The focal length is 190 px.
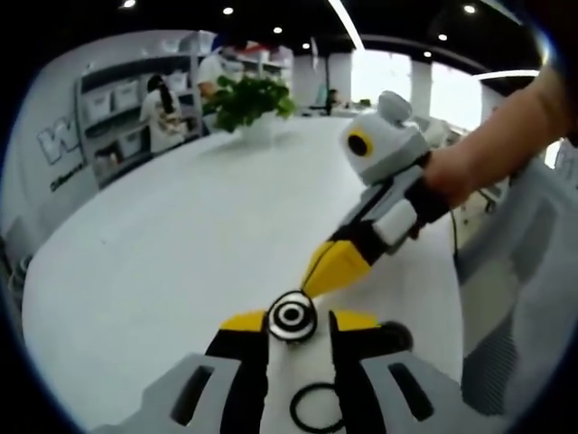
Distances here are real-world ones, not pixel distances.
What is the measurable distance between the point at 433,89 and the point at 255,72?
407.0 cm

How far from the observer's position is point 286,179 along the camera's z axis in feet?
1.330

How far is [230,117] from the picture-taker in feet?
1.982

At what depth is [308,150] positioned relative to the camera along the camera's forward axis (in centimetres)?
58.9

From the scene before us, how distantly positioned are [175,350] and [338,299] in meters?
0.169

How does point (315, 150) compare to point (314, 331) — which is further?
point (315, 150)

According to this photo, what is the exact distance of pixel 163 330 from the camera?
140mm

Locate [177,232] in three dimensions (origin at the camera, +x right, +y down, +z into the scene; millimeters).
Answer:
(-192, 17, 272)

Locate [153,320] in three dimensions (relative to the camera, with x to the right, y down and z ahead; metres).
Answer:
(-0.156, 0.108, 0.147)

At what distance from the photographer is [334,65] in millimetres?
3568

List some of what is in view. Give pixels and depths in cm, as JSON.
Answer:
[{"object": "wheel", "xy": [293, 316], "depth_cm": 14.2}]

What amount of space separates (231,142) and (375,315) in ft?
2.866

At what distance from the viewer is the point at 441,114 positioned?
123.09 inches

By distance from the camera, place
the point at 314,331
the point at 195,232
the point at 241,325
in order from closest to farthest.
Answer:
the point at 241,325 → the point at 314,331 → the point at 195,232

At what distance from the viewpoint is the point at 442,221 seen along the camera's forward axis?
0.262 m

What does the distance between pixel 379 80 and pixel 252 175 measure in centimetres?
490.2

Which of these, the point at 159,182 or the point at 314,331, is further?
the point at 159,182

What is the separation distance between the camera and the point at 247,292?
18.6 cm
